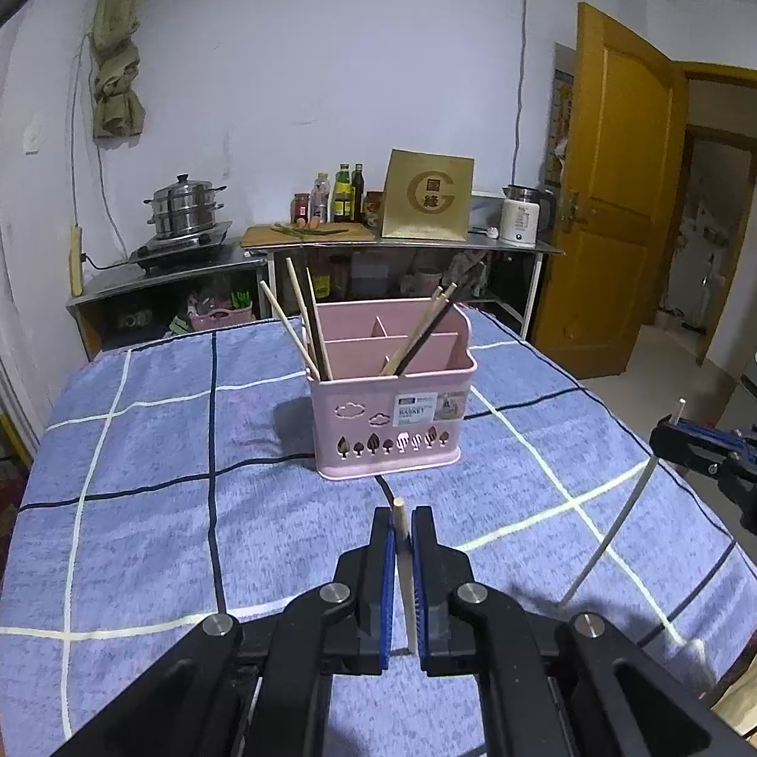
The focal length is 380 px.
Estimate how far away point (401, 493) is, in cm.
34.6
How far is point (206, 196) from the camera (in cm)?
100.6
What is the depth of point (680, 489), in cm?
35.9
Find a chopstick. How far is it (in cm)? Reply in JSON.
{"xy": [315, 368], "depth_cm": 29.4}
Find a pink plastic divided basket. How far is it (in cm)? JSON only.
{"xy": [373, 424], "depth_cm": 33.4}
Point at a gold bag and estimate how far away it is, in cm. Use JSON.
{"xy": [428, 190], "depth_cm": 107.2}
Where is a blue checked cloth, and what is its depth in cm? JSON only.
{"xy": [113, 555], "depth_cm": 25.0}
